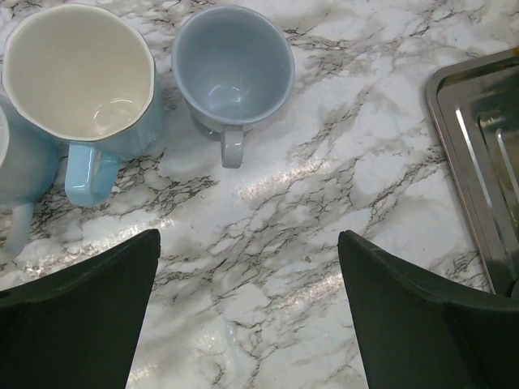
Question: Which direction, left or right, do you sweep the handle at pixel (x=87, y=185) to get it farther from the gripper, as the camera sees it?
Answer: Left

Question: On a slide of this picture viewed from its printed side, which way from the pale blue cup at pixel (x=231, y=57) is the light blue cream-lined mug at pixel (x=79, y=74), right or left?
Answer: Left

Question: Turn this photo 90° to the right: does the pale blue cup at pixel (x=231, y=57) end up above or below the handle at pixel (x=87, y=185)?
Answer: Below

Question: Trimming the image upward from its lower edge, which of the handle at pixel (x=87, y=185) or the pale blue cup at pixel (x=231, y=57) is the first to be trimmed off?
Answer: The handle

